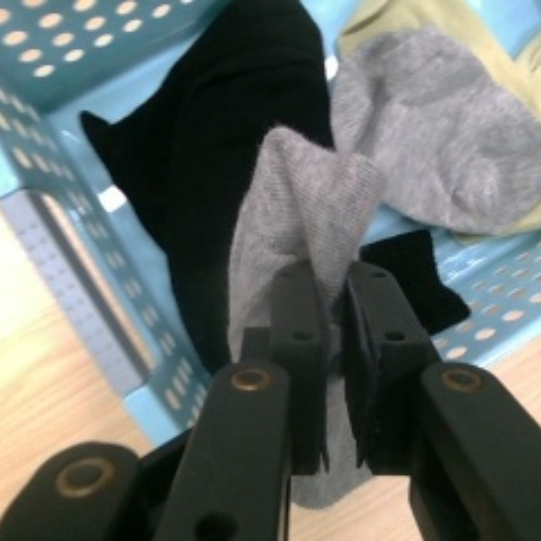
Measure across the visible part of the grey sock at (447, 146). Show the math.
Physical size ≈ 12.1 cm
Edges: (353, 52), (519, 218)
Size in pixels = √((519 − 353)² + (218 − 52)²) = 235 px
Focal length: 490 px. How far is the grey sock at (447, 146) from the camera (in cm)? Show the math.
Depth = focal length × physical size ÷ size in pixels = 490 × 12.1 ÷ 235 = 25.2 cm
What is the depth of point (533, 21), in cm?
27.5
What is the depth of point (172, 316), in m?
0.247
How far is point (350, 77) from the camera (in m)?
0.242
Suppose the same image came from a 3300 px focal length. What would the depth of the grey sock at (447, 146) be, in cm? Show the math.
Depth = focal length × physical size ÷ size in pixels = 3300 × 12.1 ÷ 235 = 169.9 cm
